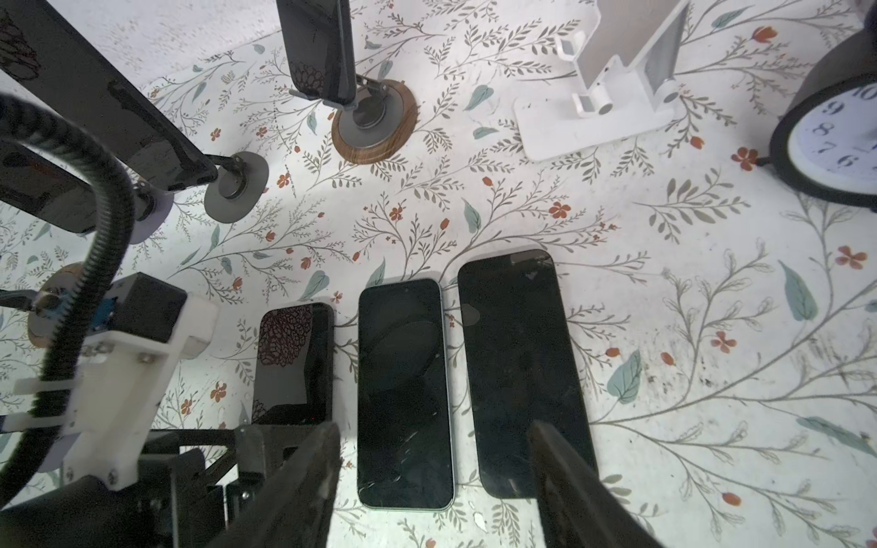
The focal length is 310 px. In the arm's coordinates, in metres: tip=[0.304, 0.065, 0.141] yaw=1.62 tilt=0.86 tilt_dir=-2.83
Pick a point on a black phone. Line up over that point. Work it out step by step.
Black phone: pixel (297, 329)
Where the gripper would land: (485, 411)
Error right in the image ≈ -0.156 m
Error up in the image ≈ 0.059 m
Image right, in the arm's axes = (cos(yaw), sin(yaw)) = (cos(1.62), sin(1.62)) = (-0.049, 0.999)
Image up, in the arm's axes = (-sin(yaw), cos(yaw)) = (-0.999, -0.049)
Move = error right · image right + error up · image up = -0.156 · (-0.049, 0.999) + 0.059 · (-0.999, -0.049) = (-0.051, -0.159) m
Target = tip + move = (0.304, 0.065) + (-0.051, -0.159) = (0.253, -0.094) m
Length of the move = √((-0.051)² + (-0.159)²) = 0.167 m
Lined up before moving (within 0.02 m)? 0.167 ≥ 0.02, so no
